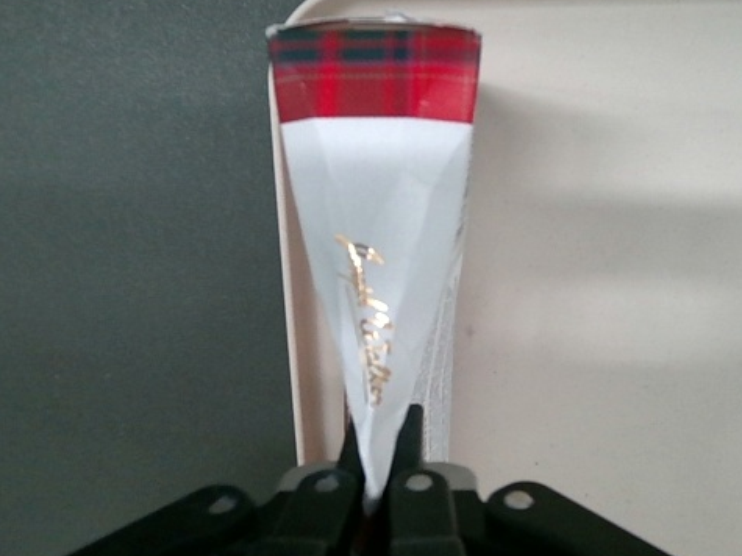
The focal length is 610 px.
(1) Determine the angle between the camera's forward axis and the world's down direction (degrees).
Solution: about 15°
